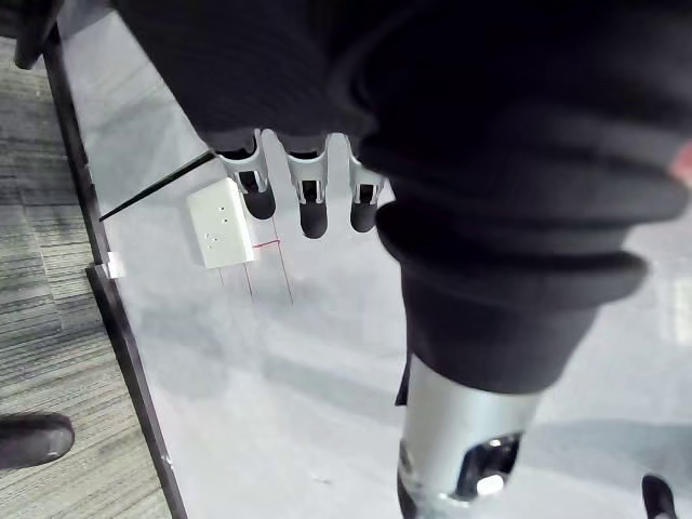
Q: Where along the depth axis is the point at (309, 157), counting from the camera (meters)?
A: Around 0.140 m.
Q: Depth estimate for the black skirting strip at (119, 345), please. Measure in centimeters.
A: Maybe 57.7 cm.
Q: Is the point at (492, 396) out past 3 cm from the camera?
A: Yep.
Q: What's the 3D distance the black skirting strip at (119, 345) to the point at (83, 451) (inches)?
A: Around 7.6 in.
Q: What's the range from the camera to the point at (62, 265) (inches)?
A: I'd estimate 20.9 in.
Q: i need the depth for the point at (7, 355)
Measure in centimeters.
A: The point at (7, 355) sits about 48.6 cm away.
